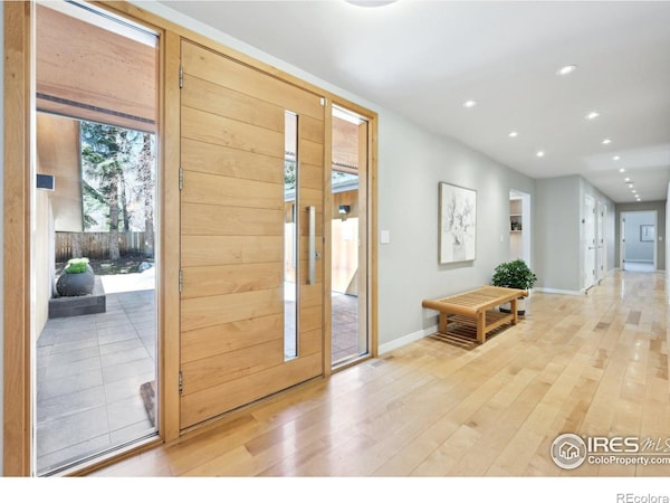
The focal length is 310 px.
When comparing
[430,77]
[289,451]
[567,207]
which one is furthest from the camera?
[567,207]

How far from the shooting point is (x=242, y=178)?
209cm

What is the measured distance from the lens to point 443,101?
9.80 ft

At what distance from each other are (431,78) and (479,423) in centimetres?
259

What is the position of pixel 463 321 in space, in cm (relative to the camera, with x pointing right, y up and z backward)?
(170, -92, -410)

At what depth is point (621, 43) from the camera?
2.10 metres

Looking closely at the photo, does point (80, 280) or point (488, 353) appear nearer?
point (80, 280)

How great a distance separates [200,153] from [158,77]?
0.47 metres

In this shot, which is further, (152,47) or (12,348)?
(152,47)

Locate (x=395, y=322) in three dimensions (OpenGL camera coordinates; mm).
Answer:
(650, -758, -3309)

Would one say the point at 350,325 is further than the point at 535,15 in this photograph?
Yes

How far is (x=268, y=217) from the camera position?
7.35 feet

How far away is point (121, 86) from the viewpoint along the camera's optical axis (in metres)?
1.93

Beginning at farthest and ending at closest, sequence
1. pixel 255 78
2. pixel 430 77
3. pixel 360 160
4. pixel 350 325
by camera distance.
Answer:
pixel 350 325 > pixel 360 160 > pixel 430 77 > pixel 255 78

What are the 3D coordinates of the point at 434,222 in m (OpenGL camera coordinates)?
(1.24, 0.35, -3.84)

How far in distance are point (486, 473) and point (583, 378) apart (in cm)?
167

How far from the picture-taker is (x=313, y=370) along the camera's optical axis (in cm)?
254

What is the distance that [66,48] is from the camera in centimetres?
175

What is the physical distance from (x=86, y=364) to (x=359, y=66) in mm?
3003

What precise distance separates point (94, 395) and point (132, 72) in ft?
7.16

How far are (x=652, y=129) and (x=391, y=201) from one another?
11.0 ft

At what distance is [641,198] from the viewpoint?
9.89m

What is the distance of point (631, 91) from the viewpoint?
2.78 m
